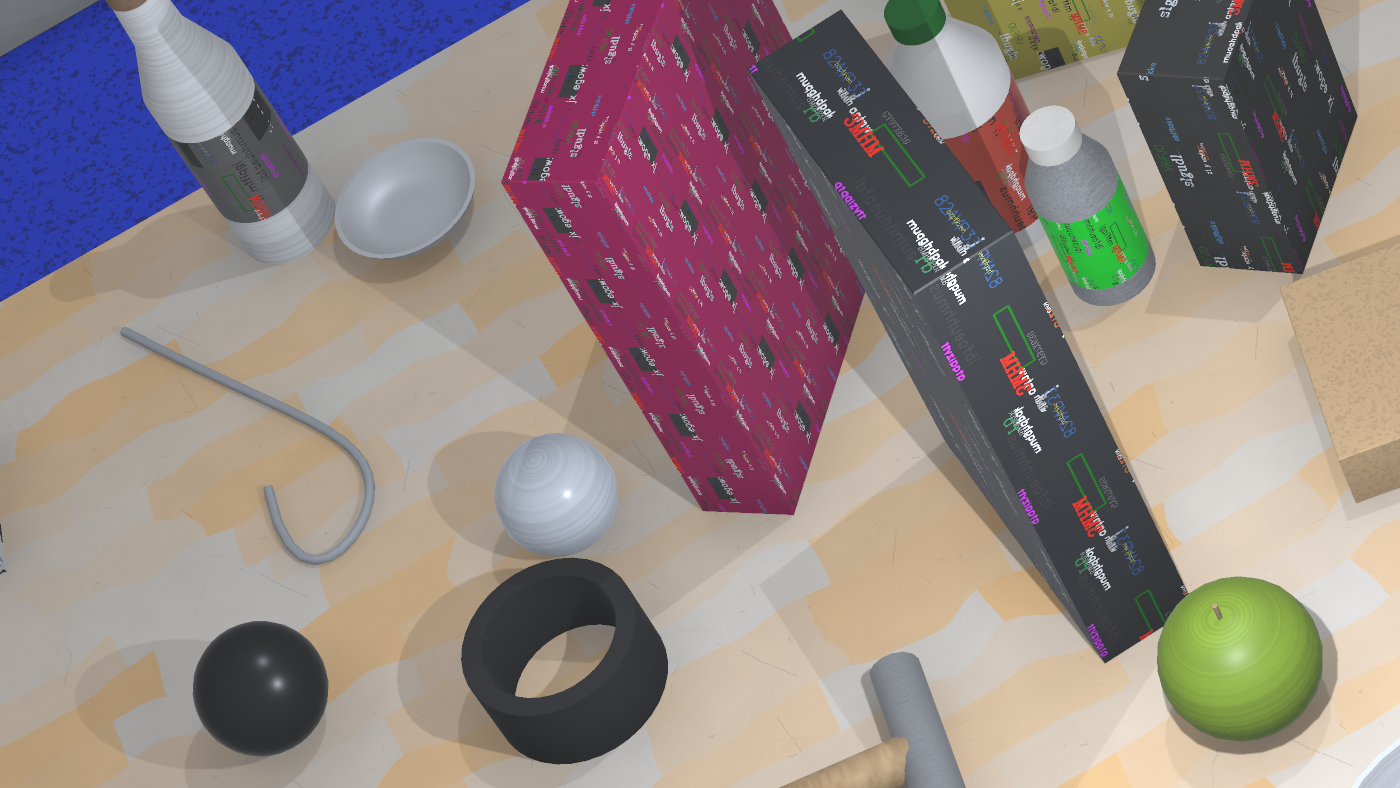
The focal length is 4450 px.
**What's the range from the camera to the ball near (556,495)?
1: 3.37 metres 2: 2.37 metres**
2

**What's the extra depth of point (524,350) beyond point (1233,670)?
1: 0.38 metres 2: 0.22 metres**
1

**Please tell me the depth of the bottle near (1085,209) as seen from the camera.
1: 2.33 metres 2: 1.21 metres**
1

**How far away from the viewer does the box near (1241,123) sit?
1: 3.94 metres 2: 6.86 metres 3: 2.26 metres 4: 1.30 metres**
3

